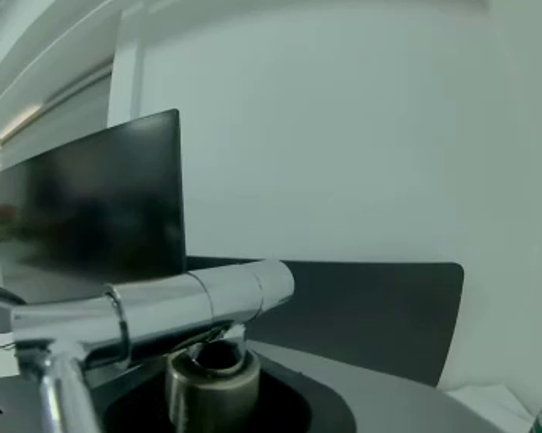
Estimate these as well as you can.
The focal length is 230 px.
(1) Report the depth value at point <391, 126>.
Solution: 39.0 centimeters
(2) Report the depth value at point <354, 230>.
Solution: 40.5 centimeters
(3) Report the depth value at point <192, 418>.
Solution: 6.5 centimeters
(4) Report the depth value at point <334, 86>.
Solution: 40.6 centimeters
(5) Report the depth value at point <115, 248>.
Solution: 27.0 centimeters
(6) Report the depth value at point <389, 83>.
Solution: 38.7 centimeters
